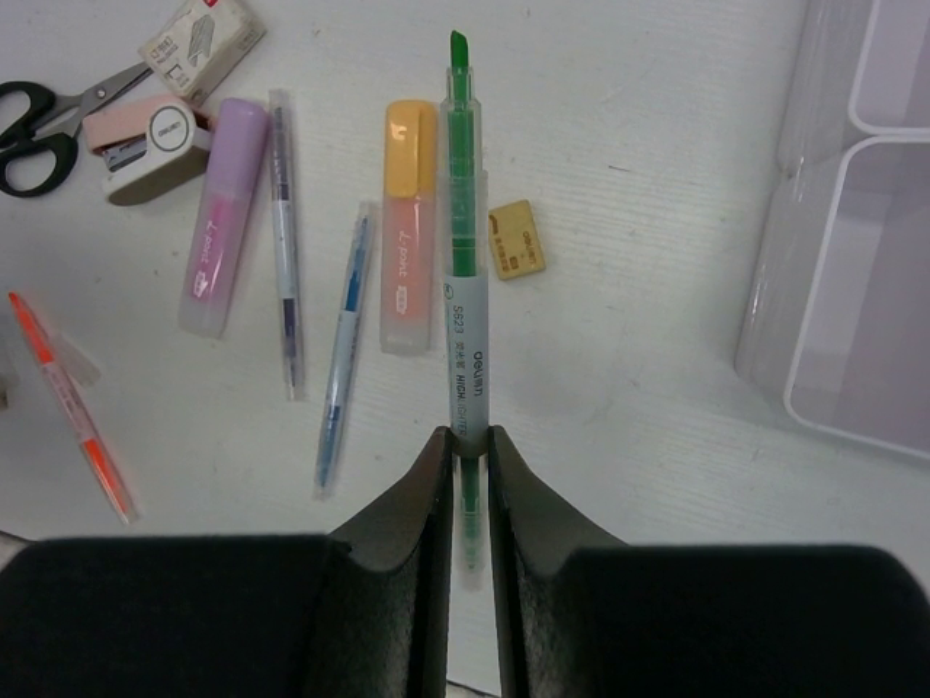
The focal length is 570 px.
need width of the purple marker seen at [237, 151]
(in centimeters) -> 2.2
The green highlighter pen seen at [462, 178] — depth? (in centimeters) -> 11.1
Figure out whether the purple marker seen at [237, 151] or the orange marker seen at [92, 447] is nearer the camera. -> purple marker
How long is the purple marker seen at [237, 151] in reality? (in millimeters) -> 115
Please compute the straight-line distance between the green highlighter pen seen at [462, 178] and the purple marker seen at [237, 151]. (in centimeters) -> 20.4
